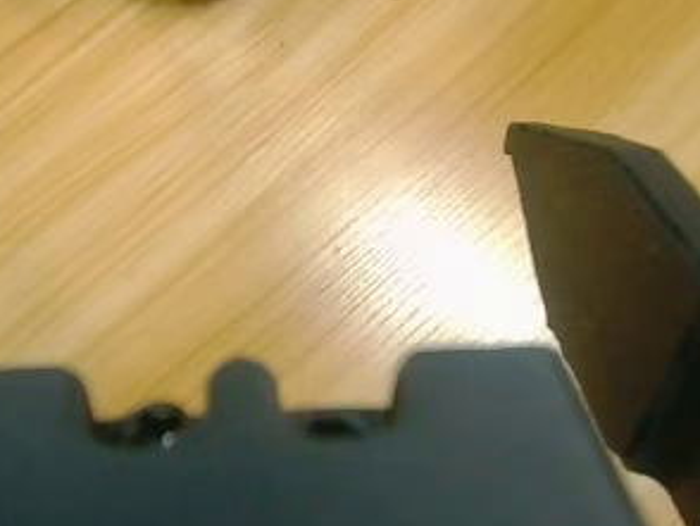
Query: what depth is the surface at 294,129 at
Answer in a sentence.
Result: The surface at 294,129 appears at a camera distance of 290 millimeters.
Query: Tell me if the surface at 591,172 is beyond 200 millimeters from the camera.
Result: nope
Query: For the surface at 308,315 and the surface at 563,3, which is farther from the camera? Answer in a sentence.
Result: Between the surface at 308,315 and the surface at 563,3, the one lying at greater depth is the surface at 563,3.
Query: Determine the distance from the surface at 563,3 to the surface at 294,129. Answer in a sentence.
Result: A string stretched from the surface at 563,3 to the surface at 294,129 would measure 139 millimeters.
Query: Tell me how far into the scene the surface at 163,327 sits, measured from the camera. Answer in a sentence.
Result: The camera sees the surface at 163,327 at a depth of 265 millimeters.
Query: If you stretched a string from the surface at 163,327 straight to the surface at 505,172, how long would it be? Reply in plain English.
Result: Straight-line distance, the surface at 163,327 to the surface at 505,172: 158 millimeters.
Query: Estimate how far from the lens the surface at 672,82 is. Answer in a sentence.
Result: In camera coordinates, the surface at 672,82 has a depth of 341 millimeters.
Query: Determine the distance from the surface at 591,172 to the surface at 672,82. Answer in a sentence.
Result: A straight line from the surface at 591,172 to the surface at 672,82 would be 269 millimeters long.
